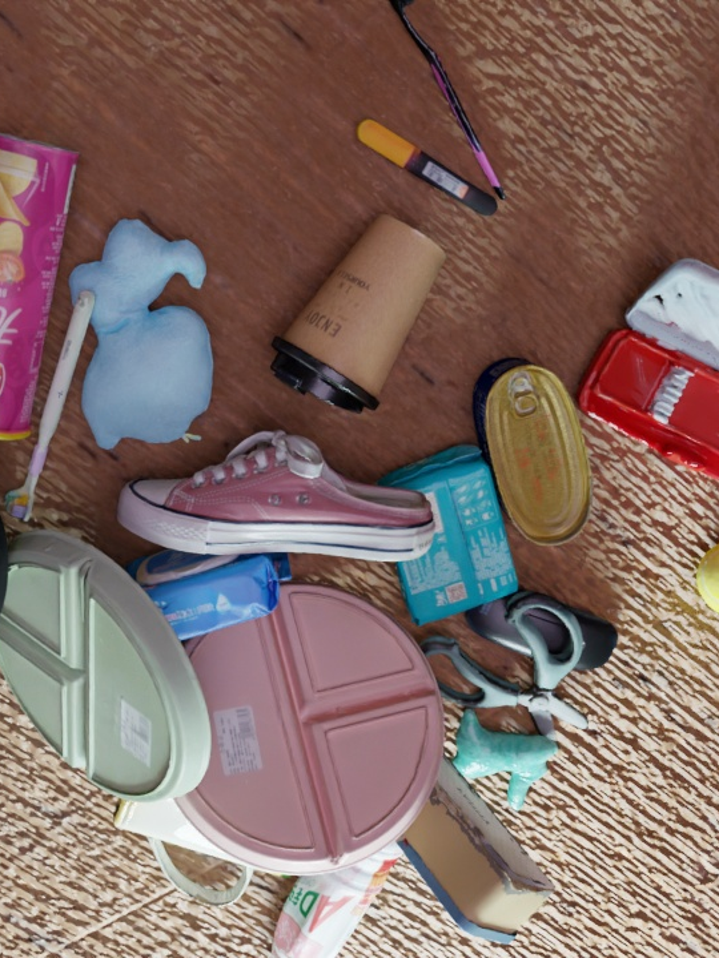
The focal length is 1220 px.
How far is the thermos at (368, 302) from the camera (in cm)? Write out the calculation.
Edges: (395, 217), (313, 395)
True span parallel to the image plane ≈ 14.5 cm
Span in pixels = √((395 - 313)² + (395 - 217)²) = 196 px
Depth = focal length × true span / span in pixels = 1220 × 14.5 / 196 = 90.3 cm
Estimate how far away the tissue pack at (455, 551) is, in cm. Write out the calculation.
Edges: (426, 457), (468, 610)
True span parallel to the image plane ≈ 12.6 cm
Span in pixels = √((468 - 426)² + (610 - 457)²) = 159 px
Depth = focal length × true span / span in pixels = 1220 × 12.6 / 159 = 96.7 cm
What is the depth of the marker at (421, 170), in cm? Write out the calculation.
Edges: (357, 125), (495, 213)
True span parallel to the image plane ≈ 12.2 cm
Span in pixels = √((495 - 357)² + (213 - 125)²) = 164 px
Depth = focal length × true span / span in pixels = 1220 × 12.2 / 164 = 90.8 cm
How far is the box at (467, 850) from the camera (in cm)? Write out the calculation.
Edges: (443, 756), (508, 942)
True span parallel to the image plane ≈ 15.6 cm
Span in pixels = √((508 - 443)² + (942 - 756)²) = 197 px
Depth = focal length × true span / span in pixels = 1220 × 15.6 / 197 = 96.6 cm
